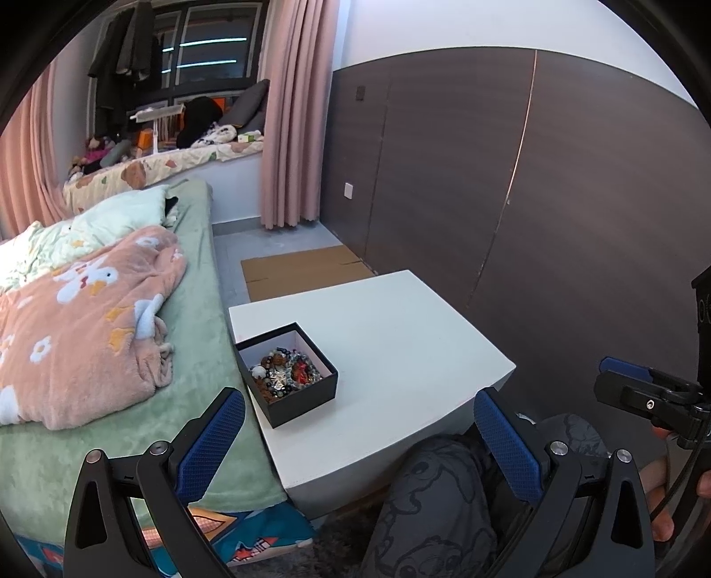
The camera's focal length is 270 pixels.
- Which object, the surface at (315,200) or the surface at (433,359), has more distance to the camera?
A. the surface at (315,200) B. the surface at (433,359)
- A.
- Compared with the surface at (553,206), is the surface at (301,528) closer to the camera?
A. Yes B. No
- A.
- Along the viewing direction, how far away is the surface at (146,370)?
A. 63.1 centimetres B. 31.4 centimetres
- B.
- Range to the surface at (181,112)?
A. 339.4 centimetres B. 235.7 centimetres C. 113.6 centimetres D. 163.6 centimetres
- C.
